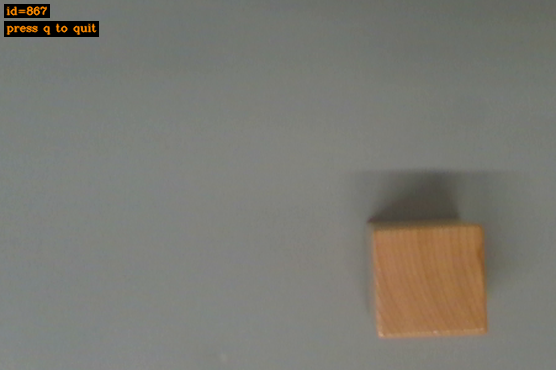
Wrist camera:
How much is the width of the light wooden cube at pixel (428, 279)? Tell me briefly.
Approximately 0.045 metres.
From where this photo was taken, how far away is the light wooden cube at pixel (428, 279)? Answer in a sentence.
The light wooden cube at pixel (428, 279) sits about 0.303 metres away.
